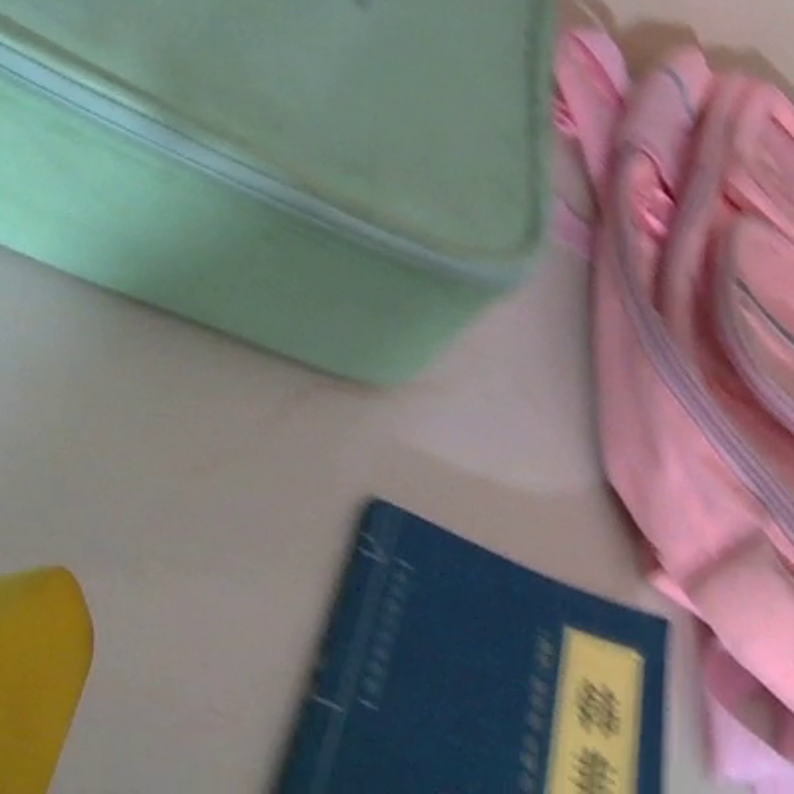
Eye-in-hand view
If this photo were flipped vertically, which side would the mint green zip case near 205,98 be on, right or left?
left
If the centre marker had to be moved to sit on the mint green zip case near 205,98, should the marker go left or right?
left
